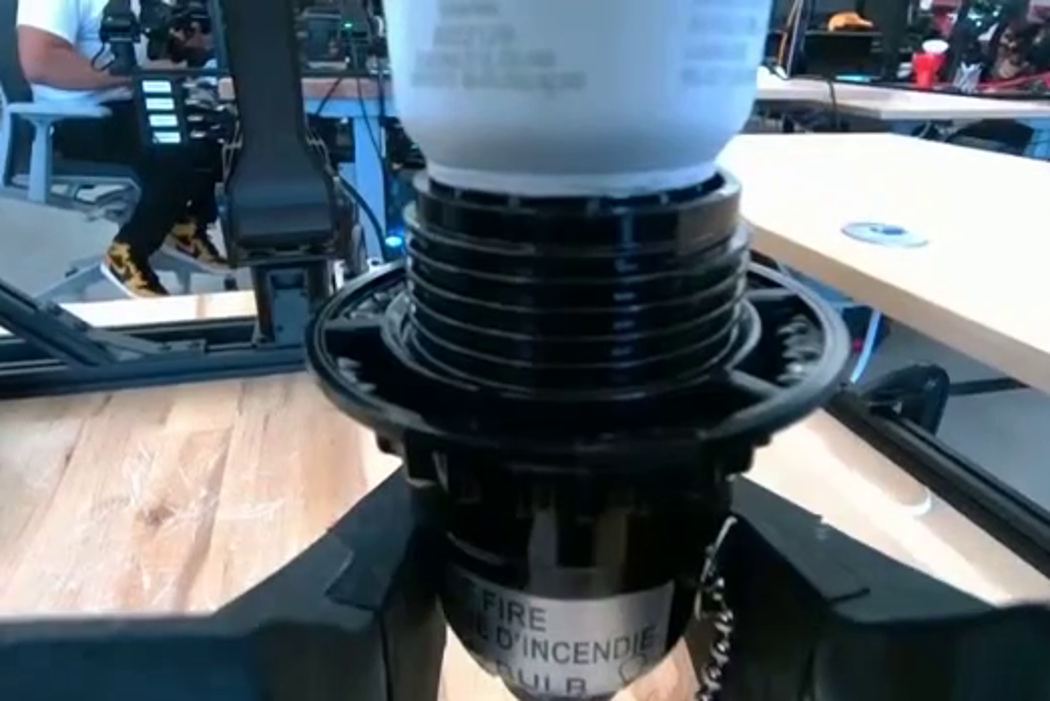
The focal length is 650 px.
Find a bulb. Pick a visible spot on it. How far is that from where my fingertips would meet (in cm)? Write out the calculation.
Where the fingertips would meet: pixel (562, 478), depth ≈ 10.9 cm
Bulb: pixel (573, 99), depth ≈ 5.9 cm
Ahead = object depth - fingertip depth = 5.9 - 10.9 = -5.0 cm
Right of the fingertips ≈ -0.4 cm
Down from the fingertips ≈ -4.3 cm
Total distance = sqrt(ahead^2 + right^2 + down^2) = sqrt((-5.0)^2 + (-0.4)^2 + (-4.3)^2) = 6.6 cm
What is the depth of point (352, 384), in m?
0.072
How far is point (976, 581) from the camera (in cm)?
30.8
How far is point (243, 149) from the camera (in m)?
0.392
